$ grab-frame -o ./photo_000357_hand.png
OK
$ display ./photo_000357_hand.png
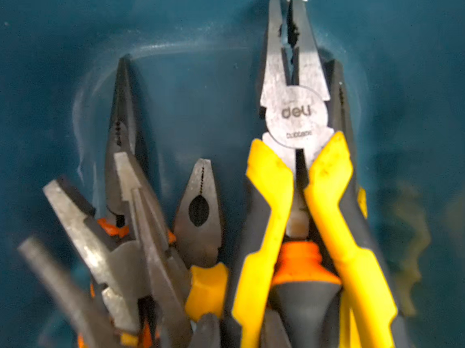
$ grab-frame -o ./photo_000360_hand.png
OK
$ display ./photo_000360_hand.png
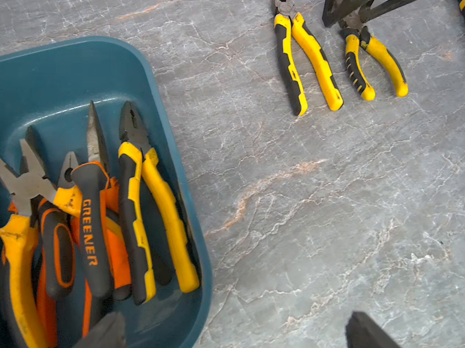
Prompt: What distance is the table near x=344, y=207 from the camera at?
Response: 262mm

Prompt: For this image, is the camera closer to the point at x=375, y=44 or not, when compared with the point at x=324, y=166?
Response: no

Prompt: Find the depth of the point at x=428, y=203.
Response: 269mm

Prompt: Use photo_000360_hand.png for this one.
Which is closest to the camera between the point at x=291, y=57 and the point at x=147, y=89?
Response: the point at x=147, y=89

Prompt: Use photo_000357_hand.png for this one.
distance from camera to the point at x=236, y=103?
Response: 130mm

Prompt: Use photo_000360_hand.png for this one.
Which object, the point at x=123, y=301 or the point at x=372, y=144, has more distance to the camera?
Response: the point at x=372, y=144

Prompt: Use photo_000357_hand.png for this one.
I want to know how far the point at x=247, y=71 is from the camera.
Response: 129mm

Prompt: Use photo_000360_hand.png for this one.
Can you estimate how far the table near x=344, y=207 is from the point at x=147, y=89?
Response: 211mm

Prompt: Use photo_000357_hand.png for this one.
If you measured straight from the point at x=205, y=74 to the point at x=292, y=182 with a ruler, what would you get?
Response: 69mm

